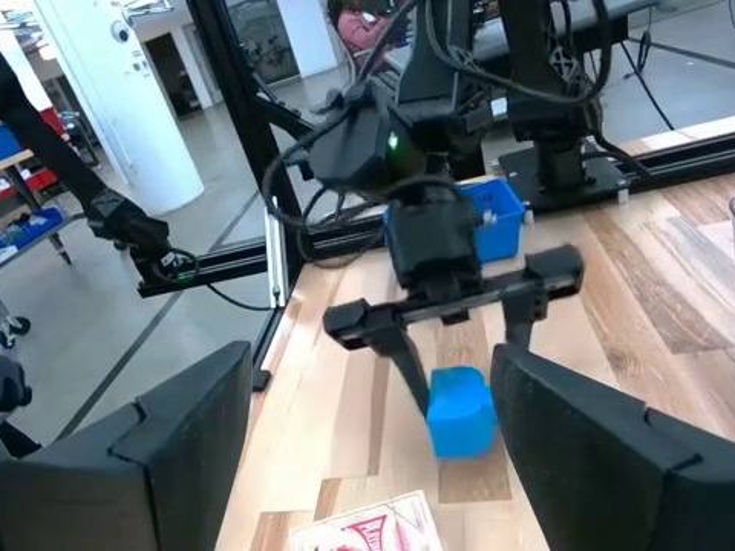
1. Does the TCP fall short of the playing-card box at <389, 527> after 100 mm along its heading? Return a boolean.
true
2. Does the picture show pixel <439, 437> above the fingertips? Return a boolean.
False.
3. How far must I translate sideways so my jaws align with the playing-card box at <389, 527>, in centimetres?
Around 3 cm right.
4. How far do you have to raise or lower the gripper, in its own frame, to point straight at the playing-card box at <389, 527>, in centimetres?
It's 20 cm down in the gripper's frame.
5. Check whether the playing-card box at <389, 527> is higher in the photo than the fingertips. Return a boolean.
False.
